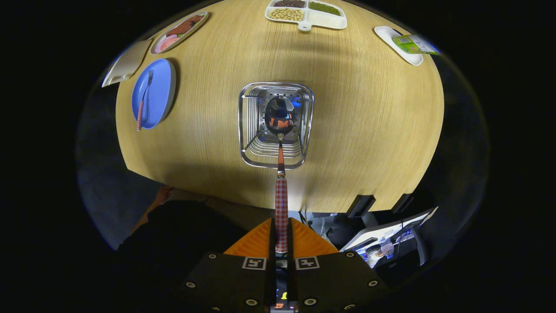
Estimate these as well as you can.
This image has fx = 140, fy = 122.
the round wooden table at x=369, y=130/pixel x=348, y=206 closer to camera: The round wooden table at x=369, y=130
the spoon at x=281, y=209 z-depth: 132 mm
measured distance pixel x=205, y=128 to the round wooden table at x=369, y=130: 312 mm
estimated depth of pixel x=355, y=120: 213 mm
pixel x=262, y=248 z distance from camera: 88 mm
lens-to-pixel x=271, y=68 distance: 183 mm
closer to camera (pixel x=205, y=128 vs pixel x=266, y=101): Pixel x=266, y=101
dist pixel x=271, y=68 to the spoon at x=281, y=209: 233 mm
